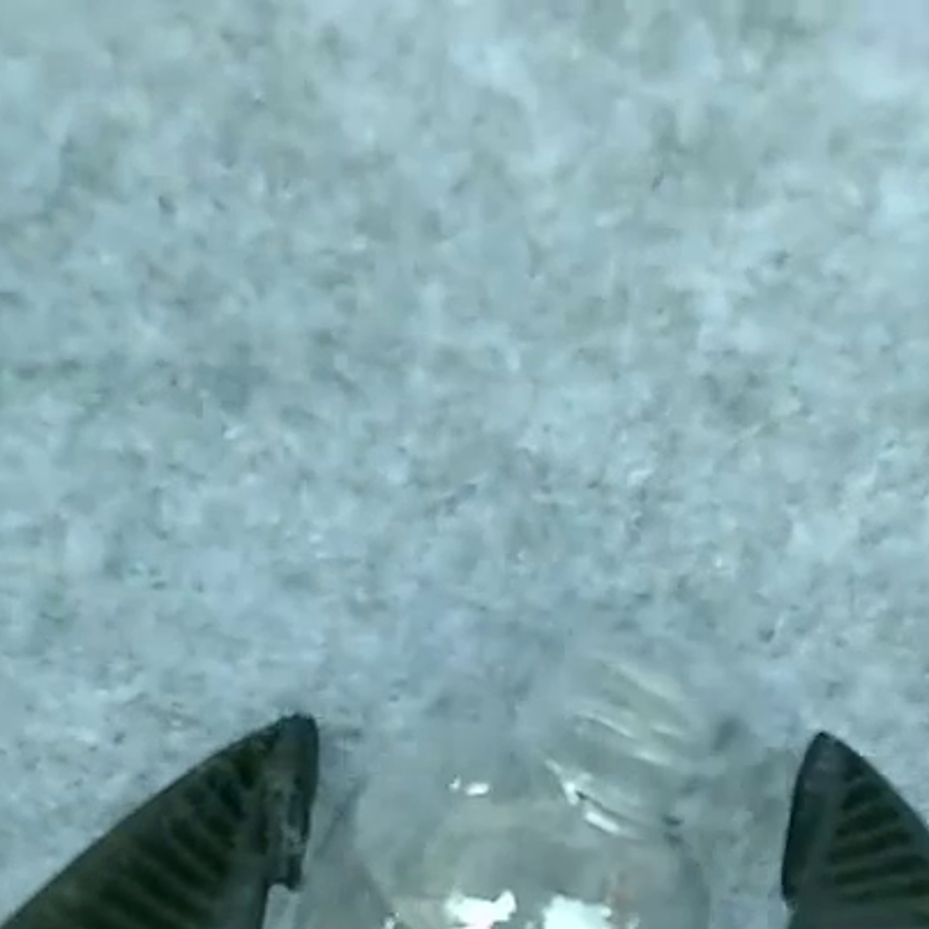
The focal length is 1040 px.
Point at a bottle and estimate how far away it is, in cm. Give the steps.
Position in the image: (515, 888)
Endpoints: (315, 873), (704, 885)
Size in the image = √((704 − 315)² + (885 − 873)²) = 389 px
Physical size ≈ 4.7 cm
Depth = focal length × physical size ÷ size in the image = 1040 × 4.7 ÷ 389 = 12.6 cm
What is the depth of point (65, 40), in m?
0.095
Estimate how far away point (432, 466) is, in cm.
10.9
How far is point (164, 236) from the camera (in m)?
0.101
